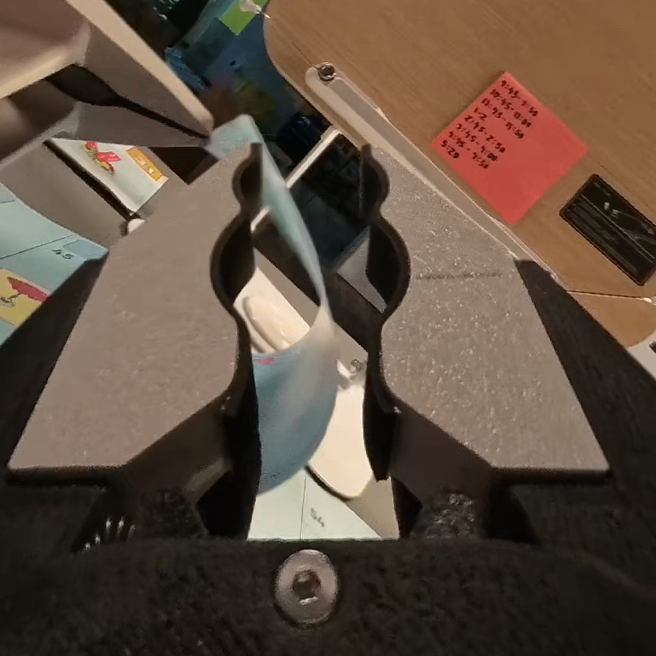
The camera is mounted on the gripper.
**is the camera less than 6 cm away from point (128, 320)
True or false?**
false

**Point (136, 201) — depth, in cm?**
roughly 39.8 cm

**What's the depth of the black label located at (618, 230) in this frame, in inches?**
roughly 14.5 in

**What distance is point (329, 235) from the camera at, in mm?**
roughly 4374 mm

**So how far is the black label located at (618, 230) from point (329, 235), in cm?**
roughly 407.5 cm

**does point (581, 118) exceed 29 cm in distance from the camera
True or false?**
true

